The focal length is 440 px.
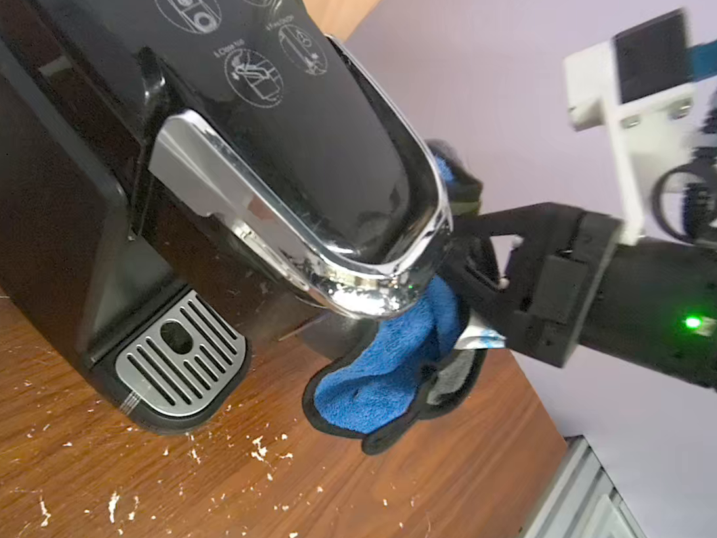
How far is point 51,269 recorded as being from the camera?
219mm

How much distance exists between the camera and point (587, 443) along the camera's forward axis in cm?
62.8

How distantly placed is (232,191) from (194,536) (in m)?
0.260

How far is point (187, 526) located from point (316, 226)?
0.837 feet

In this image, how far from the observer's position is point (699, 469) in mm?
562

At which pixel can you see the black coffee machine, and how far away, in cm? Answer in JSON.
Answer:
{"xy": [199, 89], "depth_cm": 14.1}

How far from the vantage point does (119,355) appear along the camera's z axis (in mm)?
283

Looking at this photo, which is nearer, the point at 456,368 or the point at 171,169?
the point at 171,169

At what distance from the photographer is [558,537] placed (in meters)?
0.526

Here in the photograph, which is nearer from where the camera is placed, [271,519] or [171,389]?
[171,389]

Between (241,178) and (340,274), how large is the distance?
0.146ft

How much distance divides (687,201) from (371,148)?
138mm

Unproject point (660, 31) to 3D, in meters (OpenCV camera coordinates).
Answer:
(0.123, -0.092, 0.218)

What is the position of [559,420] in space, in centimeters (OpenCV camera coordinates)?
(26.2, 19.3, 63.9)

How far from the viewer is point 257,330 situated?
19.9cm

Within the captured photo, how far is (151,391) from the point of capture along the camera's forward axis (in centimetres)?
28.8

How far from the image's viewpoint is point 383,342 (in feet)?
0.847
